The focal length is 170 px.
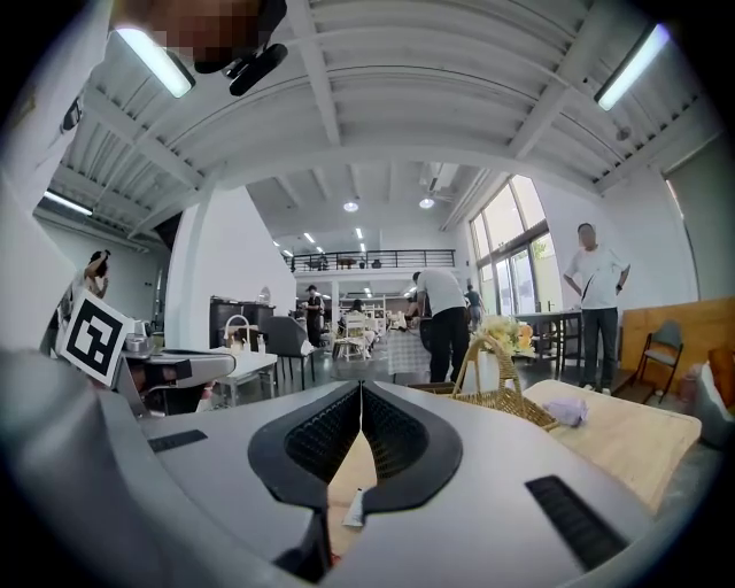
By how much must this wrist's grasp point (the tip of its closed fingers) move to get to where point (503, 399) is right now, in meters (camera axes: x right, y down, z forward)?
(0.279, 0.150, 0.148)

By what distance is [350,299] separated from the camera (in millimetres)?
6628

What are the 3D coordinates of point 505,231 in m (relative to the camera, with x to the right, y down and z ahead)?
(3.744, -1.689, 3.695)

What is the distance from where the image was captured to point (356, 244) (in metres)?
6.351

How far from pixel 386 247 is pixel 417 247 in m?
1.144

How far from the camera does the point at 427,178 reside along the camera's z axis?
4244mm

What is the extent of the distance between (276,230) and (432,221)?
576.5 centimetres

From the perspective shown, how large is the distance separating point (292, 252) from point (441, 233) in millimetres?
5730

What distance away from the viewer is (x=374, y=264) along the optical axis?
6164 mm

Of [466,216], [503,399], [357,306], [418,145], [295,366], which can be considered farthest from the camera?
[466,216]

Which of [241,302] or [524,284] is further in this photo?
[524,284]

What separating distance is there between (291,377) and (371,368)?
1.211 m

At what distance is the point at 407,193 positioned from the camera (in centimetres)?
534.7

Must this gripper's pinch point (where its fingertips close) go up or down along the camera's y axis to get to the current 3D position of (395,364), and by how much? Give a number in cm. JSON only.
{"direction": "down", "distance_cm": 73.5}

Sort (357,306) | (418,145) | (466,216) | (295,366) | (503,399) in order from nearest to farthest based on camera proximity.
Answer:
(503,399)
(418,145)
(295,366)
(357,306)
(466,216)

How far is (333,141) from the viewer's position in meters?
1.266

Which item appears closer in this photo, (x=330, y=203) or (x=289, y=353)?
(x=289, y=353)

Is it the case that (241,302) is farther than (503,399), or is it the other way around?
(241,302)

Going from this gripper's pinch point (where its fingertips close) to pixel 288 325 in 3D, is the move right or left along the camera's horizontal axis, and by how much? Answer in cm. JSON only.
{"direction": "left", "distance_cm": 71.8}

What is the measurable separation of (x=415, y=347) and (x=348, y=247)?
5.234 metres

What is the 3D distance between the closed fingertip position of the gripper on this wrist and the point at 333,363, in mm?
2998

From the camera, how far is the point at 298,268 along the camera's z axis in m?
6.325

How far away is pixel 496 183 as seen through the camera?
11.149 feet

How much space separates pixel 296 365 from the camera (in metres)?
2.108

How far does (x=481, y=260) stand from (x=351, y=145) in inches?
201.48

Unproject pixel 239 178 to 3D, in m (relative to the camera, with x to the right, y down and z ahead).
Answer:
(-1.384, -1.297, 1.466)

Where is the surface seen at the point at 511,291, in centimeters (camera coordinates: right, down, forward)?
(378.2, -10.5, 367.8)
